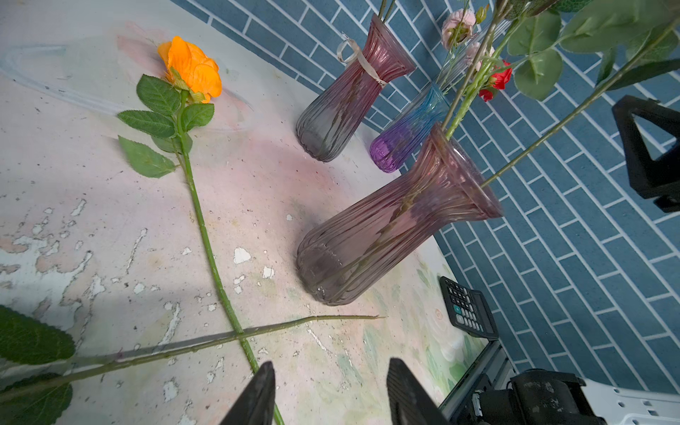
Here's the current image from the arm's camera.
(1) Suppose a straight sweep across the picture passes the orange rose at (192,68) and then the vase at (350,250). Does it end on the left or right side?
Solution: right
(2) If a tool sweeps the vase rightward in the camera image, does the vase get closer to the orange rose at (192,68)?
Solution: no
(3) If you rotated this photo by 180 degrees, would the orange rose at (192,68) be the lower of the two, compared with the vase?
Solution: yes
